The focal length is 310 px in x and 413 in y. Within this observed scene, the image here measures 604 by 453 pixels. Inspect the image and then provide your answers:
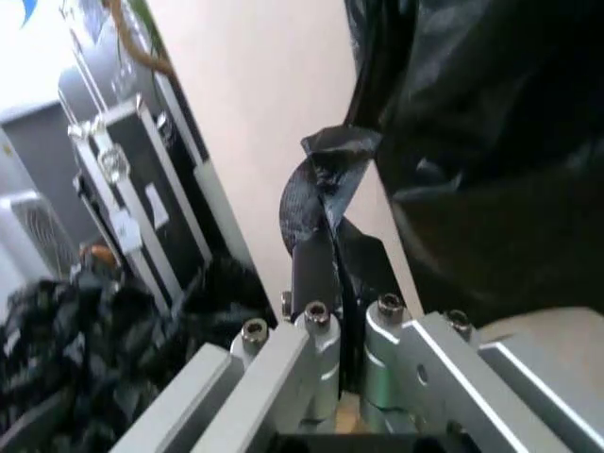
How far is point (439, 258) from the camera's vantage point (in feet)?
1.239

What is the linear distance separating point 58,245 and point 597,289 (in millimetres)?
1749

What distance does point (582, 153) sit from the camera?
268 millimetres

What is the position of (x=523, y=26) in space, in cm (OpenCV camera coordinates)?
(18.3, -12.1, 24.6)

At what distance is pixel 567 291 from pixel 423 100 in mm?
234

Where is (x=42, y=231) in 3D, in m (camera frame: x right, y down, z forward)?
(-1.089, 0.016, 1.303)

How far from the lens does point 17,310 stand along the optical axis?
0.810 metres

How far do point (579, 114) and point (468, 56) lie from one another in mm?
99

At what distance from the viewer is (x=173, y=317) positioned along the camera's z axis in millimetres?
920

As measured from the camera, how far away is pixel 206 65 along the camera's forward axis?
62.4 centimetres

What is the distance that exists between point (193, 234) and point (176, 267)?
10.6 centimetres

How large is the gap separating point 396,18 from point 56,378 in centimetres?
95.3

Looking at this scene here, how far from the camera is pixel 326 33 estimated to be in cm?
42.7

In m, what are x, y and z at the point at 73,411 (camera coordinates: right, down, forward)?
(-0.535, 0.329, 0.725)

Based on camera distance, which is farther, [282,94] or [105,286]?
[105,286]

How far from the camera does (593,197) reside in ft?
0.905

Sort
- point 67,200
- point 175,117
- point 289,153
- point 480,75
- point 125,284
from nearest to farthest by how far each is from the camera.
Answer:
1. point 480,75
2. point 289,153
3. point 125,284
4. point 175,117
5. point 67,200

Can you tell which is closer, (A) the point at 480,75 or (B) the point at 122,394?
(A) the point at 480,75

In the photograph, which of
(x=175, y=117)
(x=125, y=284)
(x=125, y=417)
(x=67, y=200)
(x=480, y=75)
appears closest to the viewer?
(x=480, y=75)

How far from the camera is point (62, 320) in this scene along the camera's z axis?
804 millimetres

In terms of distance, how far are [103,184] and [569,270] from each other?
1.092 metres

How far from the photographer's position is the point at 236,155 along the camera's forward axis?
668 millimetres

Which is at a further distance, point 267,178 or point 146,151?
point 146,151
